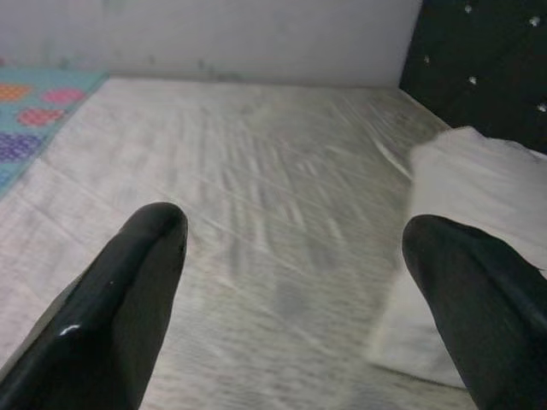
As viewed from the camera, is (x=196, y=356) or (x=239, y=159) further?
(x=239, y=159)

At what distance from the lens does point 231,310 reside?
502 millimetres

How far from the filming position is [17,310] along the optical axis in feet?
1.556

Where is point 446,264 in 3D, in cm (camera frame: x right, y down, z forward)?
(4.0, 1.4, 8.3)

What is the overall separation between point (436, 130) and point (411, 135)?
0.361ft

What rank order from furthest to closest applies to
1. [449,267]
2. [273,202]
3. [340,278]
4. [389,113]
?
1. [389,113]
2. [273,202]
3. [340,278]
4. [449,267]

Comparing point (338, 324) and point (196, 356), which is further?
point (338, 324)

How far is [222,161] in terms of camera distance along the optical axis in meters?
0.838

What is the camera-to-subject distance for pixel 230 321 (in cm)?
48.7

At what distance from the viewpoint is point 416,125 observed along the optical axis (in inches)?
44.68

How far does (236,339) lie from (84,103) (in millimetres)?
912

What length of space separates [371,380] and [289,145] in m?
0.639

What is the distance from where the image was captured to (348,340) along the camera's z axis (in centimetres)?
47.9

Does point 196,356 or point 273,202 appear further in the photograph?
point 273,202

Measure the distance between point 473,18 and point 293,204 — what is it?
0.845 metres

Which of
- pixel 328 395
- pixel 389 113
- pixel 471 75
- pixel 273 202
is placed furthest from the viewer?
pixel 389 113

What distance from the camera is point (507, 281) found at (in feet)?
0.215

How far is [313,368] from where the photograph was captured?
17.37 inches

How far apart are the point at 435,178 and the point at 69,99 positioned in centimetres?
103.2

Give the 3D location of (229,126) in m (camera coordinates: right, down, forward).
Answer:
(-0.137, -0.222, 1.000)

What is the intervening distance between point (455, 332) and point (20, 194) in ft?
2.641

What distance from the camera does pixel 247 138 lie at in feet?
3.114

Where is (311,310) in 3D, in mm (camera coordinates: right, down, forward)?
(50, 155, 514)
